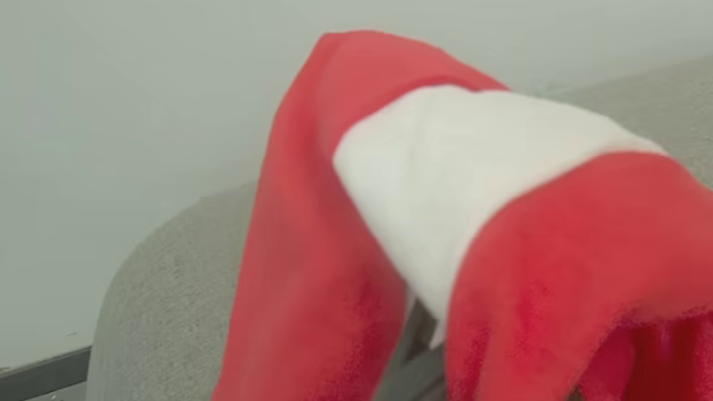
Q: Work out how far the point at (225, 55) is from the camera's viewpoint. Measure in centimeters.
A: approximately 62.1cm
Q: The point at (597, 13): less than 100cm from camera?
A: yes
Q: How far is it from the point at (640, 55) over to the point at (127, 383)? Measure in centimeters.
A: approximately 69.3cm
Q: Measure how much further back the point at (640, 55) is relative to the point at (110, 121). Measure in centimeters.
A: approximately 12.2cm
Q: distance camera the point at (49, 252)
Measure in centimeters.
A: approximately 69.2cm
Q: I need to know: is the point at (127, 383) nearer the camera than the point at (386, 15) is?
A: yes
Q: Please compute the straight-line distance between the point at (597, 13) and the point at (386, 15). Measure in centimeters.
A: approximately 25.0cm
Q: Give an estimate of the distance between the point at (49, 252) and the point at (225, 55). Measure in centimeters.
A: approximately 28.0cm
